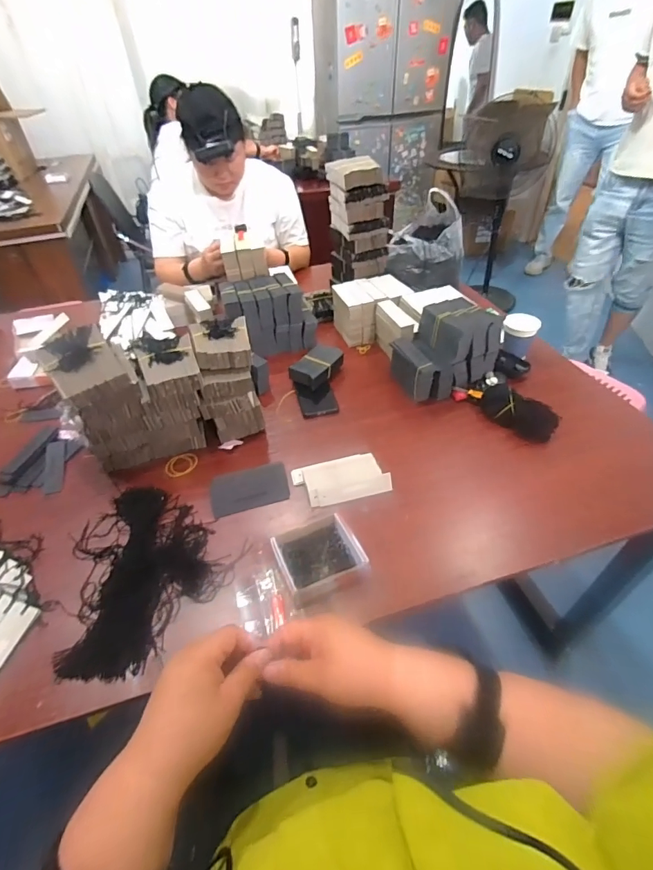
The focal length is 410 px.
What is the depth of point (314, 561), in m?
0.586
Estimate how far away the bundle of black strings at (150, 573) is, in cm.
61.0
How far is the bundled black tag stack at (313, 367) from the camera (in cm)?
93.6
